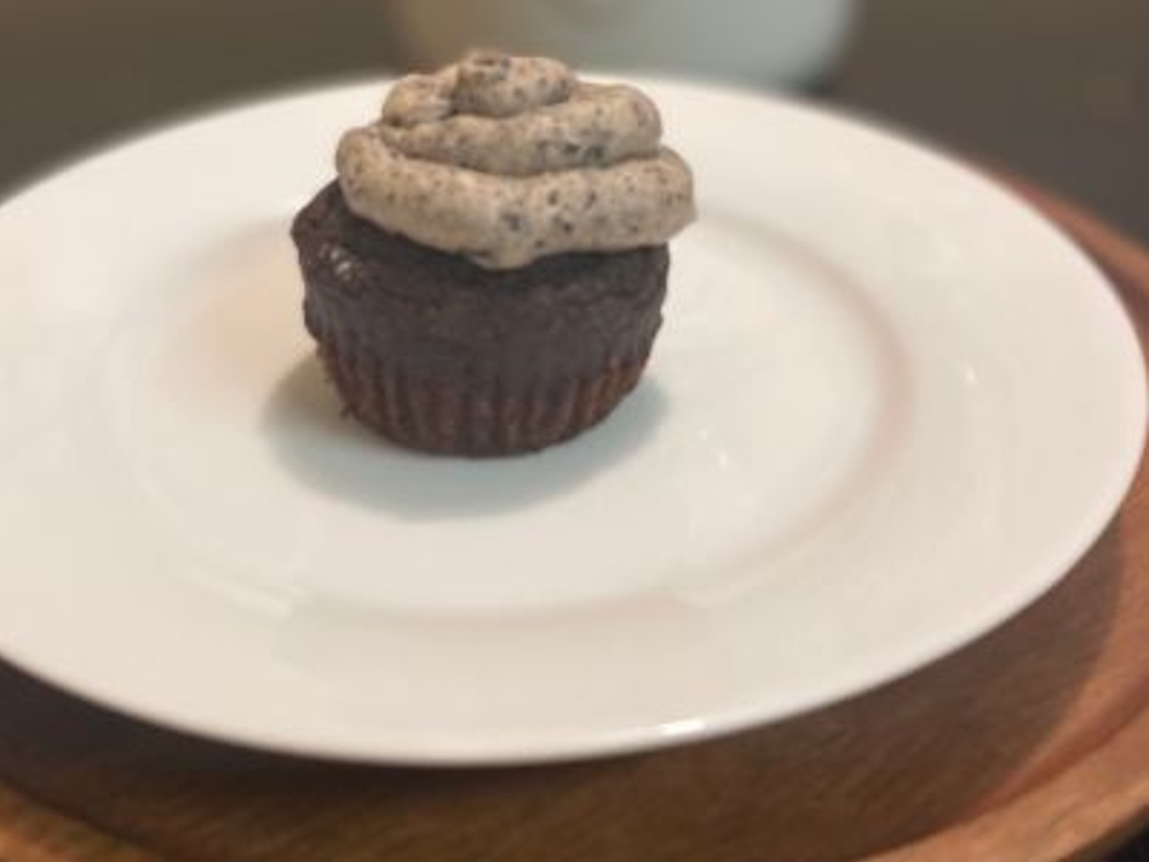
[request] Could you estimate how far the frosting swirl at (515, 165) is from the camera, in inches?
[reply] 17.8 inches
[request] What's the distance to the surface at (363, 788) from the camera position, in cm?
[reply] 38.8 centimeters
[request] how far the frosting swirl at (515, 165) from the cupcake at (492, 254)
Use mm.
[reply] 16 millimeters
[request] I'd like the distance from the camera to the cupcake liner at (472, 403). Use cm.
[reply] 45.8 centimeters
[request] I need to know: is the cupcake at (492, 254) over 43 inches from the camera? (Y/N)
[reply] N
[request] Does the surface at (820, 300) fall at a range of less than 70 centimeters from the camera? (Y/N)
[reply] Y
